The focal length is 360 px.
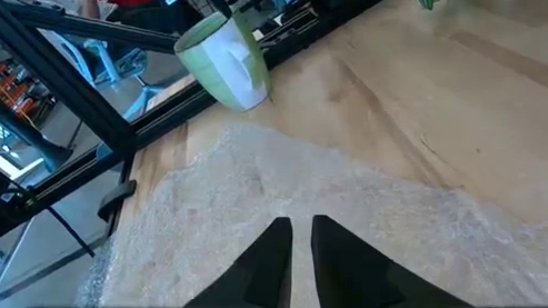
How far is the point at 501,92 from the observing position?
26.1cm

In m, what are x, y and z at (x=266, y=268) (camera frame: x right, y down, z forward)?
(-0.001, 0.022, 0.068)

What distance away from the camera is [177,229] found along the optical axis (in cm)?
34.0

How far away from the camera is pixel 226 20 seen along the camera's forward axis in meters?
0.38

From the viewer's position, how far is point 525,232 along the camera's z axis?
0.18 m

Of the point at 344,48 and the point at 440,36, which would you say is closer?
the point at 440,36

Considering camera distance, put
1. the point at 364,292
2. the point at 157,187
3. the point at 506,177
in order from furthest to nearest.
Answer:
1. the point at 157,187
2. the point at 506,177
3. the point at 364,292

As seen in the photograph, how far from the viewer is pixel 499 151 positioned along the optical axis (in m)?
0.23

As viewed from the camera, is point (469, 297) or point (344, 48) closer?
point (469, 297)

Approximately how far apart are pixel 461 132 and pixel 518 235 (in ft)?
0.29

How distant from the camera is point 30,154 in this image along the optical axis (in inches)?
117.66

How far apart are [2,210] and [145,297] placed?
40.1 centimetres

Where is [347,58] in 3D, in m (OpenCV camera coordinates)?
(0.083, -0.108, 0.414)

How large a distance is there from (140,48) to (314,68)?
0.711ft

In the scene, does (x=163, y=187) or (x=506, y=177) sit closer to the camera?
(x=506, y=177)

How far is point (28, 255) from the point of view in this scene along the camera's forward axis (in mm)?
2022

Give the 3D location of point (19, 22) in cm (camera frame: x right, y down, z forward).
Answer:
(-28.7, -14.8, 40.7)

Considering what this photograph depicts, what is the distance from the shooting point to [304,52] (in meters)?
0.48

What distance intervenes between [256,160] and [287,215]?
9.2 centimetres

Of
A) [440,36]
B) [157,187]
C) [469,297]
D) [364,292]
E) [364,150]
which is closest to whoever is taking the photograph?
[364,292]

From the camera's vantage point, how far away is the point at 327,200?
27.1 cm

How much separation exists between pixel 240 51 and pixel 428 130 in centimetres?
21.1

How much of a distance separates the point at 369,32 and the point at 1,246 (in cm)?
277.1
